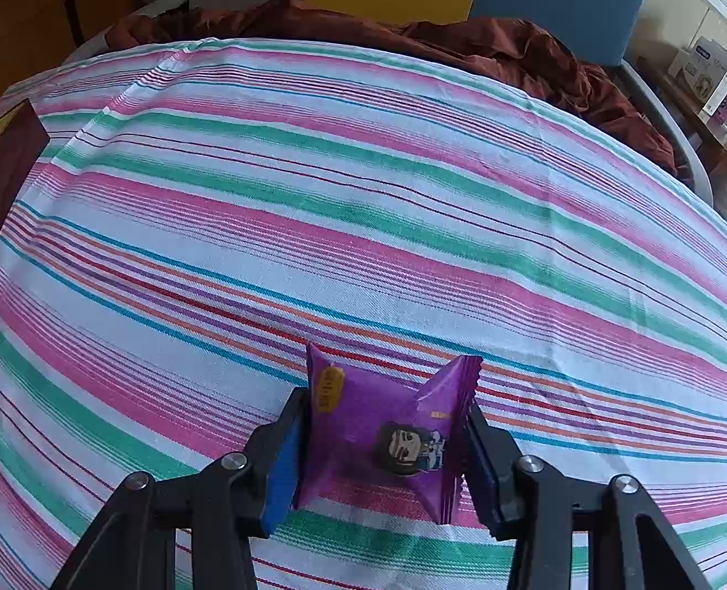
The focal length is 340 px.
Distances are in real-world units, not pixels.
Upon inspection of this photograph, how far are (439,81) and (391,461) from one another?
0.890 ft

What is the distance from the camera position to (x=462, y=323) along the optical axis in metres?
0.140

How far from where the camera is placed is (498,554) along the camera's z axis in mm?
95

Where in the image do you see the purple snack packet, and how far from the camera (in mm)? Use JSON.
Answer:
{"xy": [383, 429], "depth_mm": 93}

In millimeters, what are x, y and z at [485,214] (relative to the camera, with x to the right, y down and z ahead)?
(65, -44, 171)

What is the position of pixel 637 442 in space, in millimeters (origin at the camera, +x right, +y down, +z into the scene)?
(137, 73, 117)

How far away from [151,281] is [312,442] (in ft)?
0.337

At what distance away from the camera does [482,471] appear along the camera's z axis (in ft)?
0.251

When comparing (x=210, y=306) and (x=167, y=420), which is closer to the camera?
(x=167, y=420)

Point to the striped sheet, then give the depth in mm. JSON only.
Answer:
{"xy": [390, 198], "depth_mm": 167}

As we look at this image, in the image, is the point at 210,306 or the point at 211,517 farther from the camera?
the point at 210,306

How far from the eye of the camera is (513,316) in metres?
0.145

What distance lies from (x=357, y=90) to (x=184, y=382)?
0.215m

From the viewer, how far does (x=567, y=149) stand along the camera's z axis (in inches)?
8.48

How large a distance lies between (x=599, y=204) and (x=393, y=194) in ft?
0.493

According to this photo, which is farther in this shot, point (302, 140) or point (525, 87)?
point (525, 87)

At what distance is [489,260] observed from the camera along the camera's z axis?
0.514 ft

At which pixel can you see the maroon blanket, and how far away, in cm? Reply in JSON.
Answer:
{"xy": [500, 53], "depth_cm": 31.8}

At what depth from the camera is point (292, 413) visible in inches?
3.88

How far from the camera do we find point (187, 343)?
0.406ft
